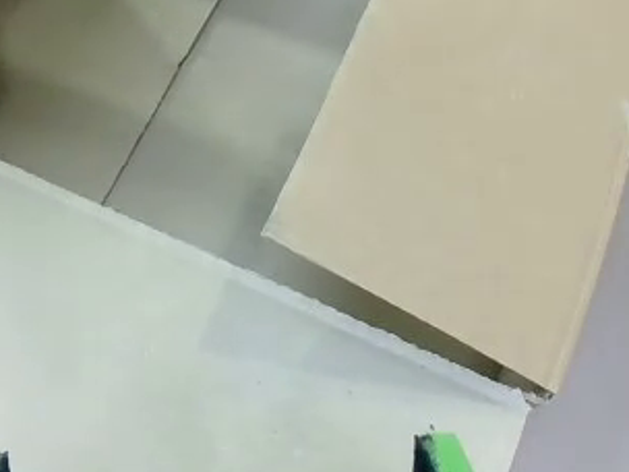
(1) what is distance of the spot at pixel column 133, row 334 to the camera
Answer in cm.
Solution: 26 centimetres
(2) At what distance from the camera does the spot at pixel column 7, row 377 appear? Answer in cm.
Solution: 25 centimetres
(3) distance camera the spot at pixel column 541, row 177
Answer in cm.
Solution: 27 centimetres
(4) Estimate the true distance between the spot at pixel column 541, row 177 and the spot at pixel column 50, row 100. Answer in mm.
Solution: 278 millimetres
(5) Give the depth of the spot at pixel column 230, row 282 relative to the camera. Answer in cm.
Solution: 28 centimetres
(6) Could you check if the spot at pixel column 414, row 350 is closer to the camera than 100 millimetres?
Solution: No
